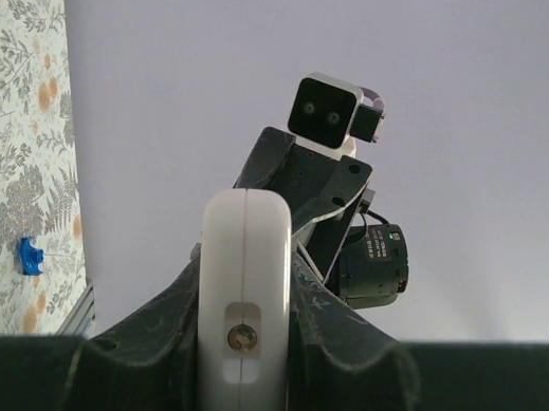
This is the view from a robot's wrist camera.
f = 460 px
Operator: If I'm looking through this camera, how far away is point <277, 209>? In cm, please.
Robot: 8.4 centimeters.
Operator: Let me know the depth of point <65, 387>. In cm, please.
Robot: 3.9 centimeters.
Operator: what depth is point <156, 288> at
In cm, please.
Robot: 87.1 centimeters.
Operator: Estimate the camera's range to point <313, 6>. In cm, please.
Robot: 74.6 centimeters.
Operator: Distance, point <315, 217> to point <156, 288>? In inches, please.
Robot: 27.5 inches.
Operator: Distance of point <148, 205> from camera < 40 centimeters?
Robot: Nope.
